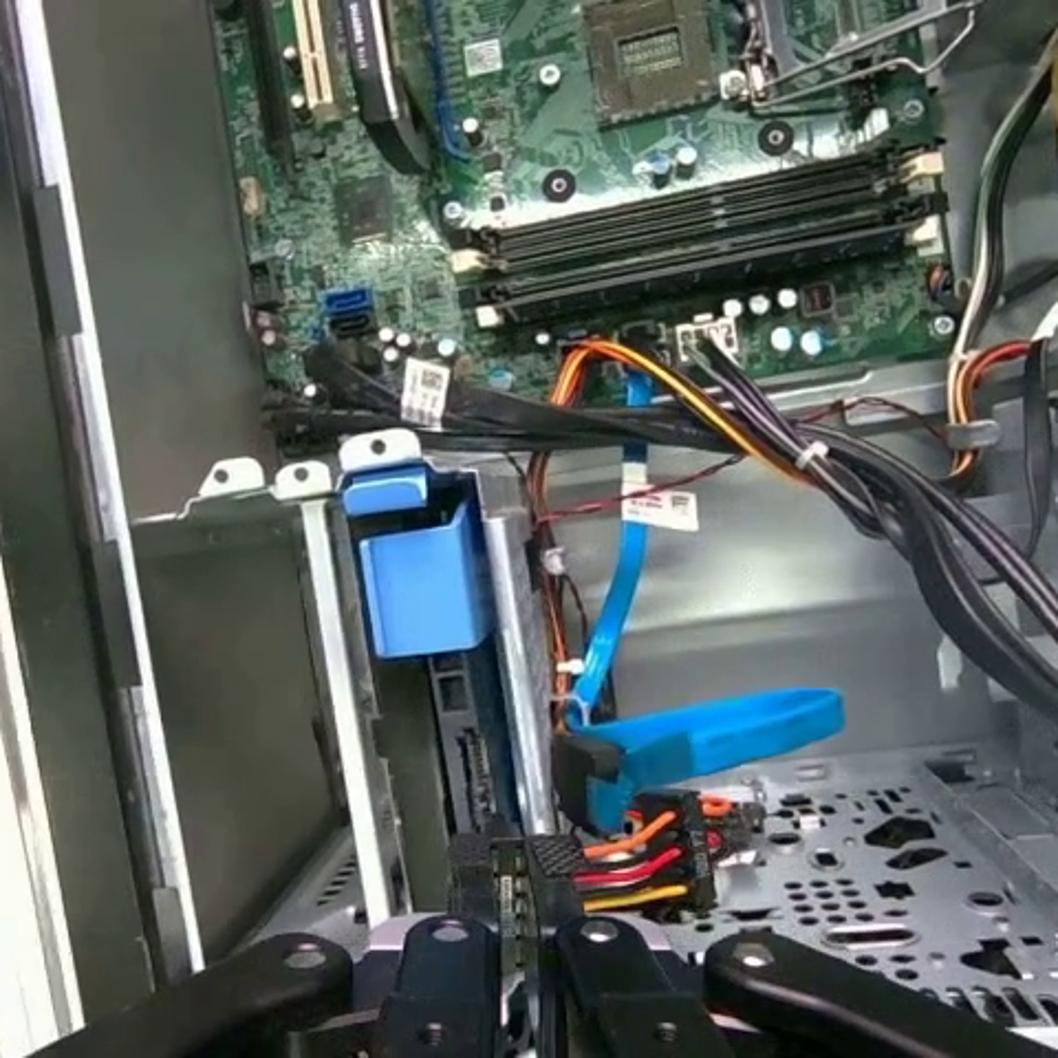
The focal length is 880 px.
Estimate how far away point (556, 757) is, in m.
0.191
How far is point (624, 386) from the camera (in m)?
0.296
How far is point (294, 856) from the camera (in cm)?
28.6
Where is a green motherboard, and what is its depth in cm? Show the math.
Pixel: (587, 170)
Opposite edges: (241, 197), (942, 197)
Size in pixels = 942 - 241 = 701 px
True size ≈ 24.1 cm
Depth = focal length · true size / size in pixels = 880 · 24.1 / 701 = 30.3 cm
